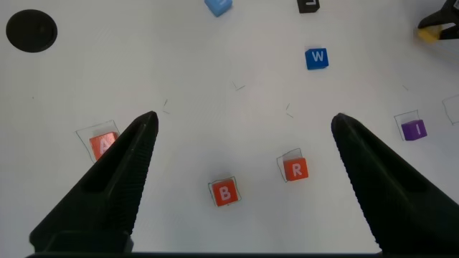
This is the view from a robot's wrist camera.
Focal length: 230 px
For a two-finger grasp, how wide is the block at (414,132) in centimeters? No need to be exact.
~3 cm
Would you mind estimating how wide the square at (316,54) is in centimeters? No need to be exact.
~3 cm
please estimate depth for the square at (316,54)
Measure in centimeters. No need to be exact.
~36 cm
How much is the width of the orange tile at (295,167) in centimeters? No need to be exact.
~3 cm
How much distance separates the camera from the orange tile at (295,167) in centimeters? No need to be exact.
~34 cm
